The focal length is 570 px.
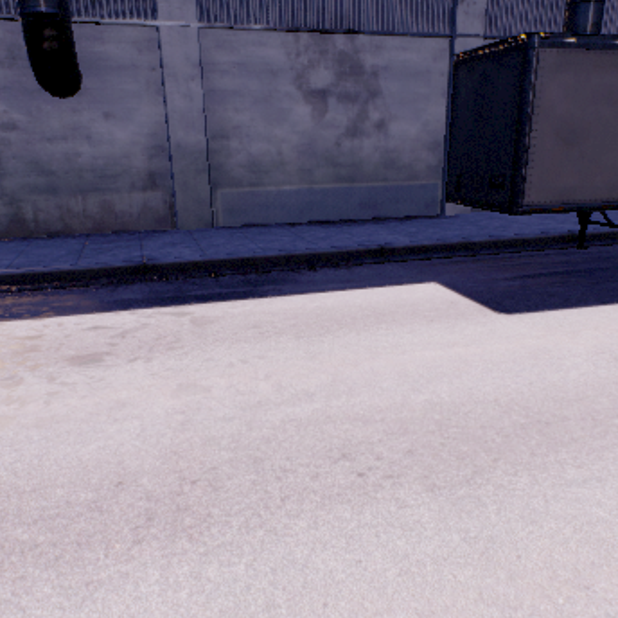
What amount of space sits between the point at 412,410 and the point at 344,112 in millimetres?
12642

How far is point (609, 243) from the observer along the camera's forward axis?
13877 millimetres

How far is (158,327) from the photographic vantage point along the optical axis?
8.22 m

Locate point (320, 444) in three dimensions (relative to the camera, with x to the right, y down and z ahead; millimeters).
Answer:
(103, 1187, 4899)

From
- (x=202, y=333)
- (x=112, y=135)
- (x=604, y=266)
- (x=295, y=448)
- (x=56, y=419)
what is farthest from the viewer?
(x=112, y=135)

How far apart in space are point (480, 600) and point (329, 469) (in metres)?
1.63

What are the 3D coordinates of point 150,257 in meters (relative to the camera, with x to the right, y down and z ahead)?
(-3.25, -1.00, 11.93)

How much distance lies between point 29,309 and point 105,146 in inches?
275

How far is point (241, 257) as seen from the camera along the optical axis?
11.8 meters

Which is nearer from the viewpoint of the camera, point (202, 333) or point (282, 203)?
point (202, 333)

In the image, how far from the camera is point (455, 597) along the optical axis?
3.17 meters

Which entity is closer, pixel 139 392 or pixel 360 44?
pixel 139 392

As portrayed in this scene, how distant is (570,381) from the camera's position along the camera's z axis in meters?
6.09

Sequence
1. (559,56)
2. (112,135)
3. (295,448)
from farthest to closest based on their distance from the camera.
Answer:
(112,135)
(559,56)
(295,448)

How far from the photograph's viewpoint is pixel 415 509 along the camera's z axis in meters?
3.98

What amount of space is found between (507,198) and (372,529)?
8.01 metres

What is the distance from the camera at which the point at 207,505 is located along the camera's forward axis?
13.4 ft

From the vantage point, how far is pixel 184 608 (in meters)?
3.15

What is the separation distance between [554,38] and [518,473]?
8017 millimetres

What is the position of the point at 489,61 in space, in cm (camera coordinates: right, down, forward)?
(325, -440, 1062)

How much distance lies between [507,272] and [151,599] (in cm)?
967

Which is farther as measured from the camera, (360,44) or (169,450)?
(360,44)

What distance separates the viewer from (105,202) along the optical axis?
600 inches
